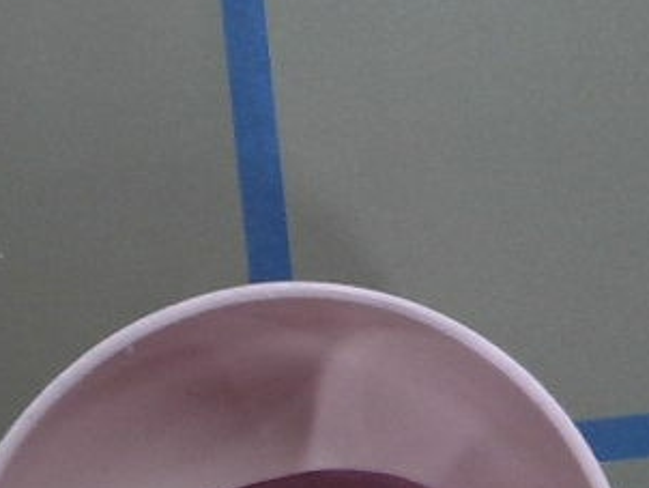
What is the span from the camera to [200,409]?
21.1cm

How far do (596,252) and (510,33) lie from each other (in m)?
0.056

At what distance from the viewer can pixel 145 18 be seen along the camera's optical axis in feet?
0.742

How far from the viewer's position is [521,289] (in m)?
0.241

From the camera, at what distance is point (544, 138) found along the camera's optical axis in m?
0.241

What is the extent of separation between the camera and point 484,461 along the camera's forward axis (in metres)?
0.208

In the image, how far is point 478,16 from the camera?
239mm

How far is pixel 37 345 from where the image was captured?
0.731ft

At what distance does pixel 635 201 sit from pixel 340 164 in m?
0.071

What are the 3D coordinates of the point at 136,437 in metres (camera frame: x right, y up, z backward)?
(-0.039, -0.040, -0.207)

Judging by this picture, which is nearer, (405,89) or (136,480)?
(136,480)

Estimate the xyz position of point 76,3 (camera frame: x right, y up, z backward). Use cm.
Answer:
(-5.7, 5.5, -22.4)

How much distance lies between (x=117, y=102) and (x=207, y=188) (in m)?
0.029

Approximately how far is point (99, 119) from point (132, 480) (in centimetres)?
8.0

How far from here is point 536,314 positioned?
0.792 feet

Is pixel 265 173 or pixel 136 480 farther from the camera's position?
pixel 265 173

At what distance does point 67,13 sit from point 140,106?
27 mm

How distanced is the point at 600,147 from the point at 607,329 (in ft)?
0.142

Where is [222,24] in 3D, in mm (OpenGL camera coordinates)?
(-24, 51, -229)

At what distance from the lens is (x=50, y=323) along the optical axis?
0.223m

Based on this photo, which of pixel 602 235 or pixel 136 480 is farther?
pixel 602 235
